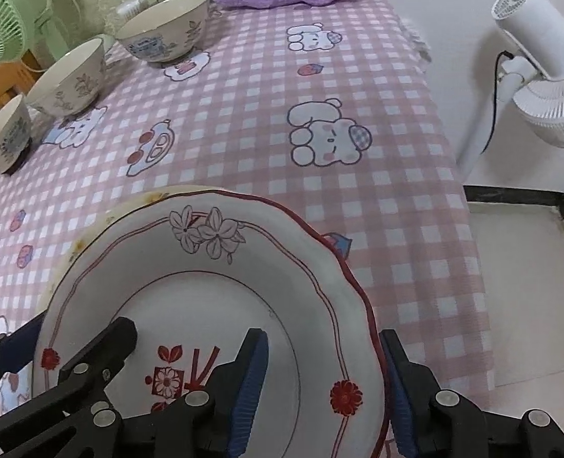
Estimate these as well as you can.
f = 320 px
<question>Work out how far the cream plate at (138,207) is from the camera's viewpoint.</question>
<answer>around 14.9 cm</answer>
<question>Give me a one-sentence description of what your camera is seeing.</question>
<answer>A black gripper is at a white plate with red trim and floral decorations, on a table with a checkered cloth, with several bowls at the back left.</answer>
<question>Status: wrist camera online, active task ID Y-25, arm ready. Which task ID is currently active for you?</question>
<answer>Y-25</answer>
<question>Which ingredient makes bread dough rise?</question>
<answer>Yeast</answer>
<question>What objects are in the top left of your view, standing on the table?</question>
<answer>Bowls</answer>
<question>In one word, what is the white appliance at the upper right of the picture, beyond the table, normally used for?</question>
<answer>Cooling</answer>
